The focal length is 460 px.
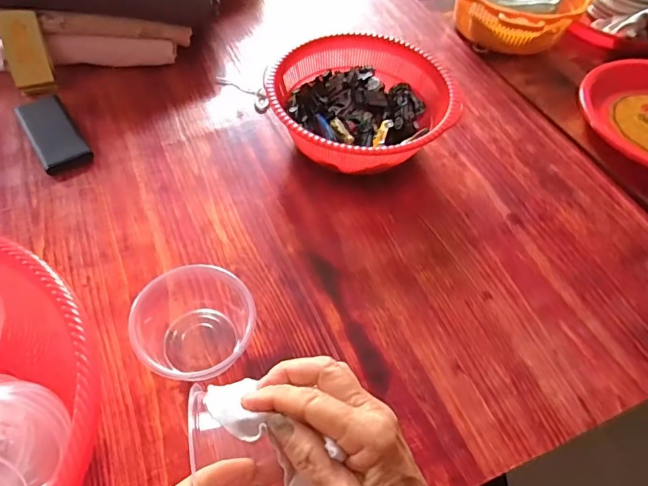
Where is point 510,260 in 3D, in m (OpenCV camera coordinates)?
(0.219, 0.022, 0.567)

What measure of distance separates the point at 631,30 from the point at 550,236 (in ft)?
1.498

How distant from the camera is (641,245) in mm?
601

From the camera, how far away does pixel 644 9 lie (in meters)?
0.806

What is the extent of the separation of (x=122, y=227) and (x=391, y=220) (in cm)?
33.2

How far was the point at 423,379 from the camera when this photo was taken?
1.550ft

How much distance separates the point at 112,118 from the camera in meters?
0.656

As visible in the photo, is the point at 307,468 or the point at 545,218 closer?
the point at 307,468

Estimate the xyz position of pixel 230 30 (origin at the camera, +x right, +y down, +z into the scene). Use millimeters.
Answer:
(-168, -377, 815)

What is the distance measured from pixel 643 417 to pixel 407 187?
1.110 metres

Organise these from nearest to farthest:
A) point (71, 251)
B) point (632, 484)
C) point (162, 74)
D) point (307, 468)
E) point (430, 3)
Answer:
point (307, 468) < point (71, 251) < point (162, 74) < point (430, 3) < point (632, 484)

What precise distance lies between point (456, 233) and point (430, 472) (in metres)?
0.281

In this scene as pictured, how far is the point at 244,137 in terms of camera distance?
25.49 inches

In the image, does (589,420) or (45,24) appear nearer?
(589,420)

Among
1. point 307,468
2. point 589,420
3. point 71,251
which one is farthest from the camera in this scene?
point 71,251

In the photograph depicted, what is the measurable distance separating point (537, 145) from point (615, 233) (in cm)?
15.9

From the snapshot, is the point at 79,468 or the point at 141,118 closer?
the point at 79,468

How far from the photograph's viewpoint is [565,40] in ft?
2.774

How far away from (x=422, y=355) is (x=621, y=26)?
69.6 cm

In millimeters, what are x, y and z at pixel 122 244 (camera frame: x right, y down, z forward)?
(-240, 1, 529)

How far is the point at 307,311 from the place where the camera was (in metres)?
0.505

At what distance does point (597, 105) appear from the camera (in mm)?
710

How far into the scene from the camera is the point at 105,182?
58.4 centimetres
